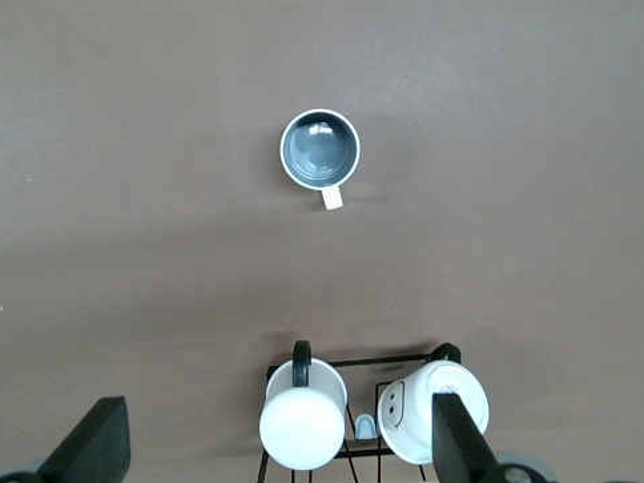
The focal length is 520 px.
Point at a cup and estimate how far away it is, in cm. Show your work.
Location: (301, 426)
Endpoints: (293, 469), (316, 359)
Size in pixels = √((316 − 293)² + (469 − 359)²) = 112 px
Actual size ≈ 11.7 cm
Depth = focal length × actual size / size in pixels = 520 × 11.7 / 112 = 54.3 cm
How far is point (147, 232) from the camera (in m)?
0.643
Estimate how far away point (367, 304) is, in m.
0.654
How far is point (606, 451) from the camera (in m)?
0.683
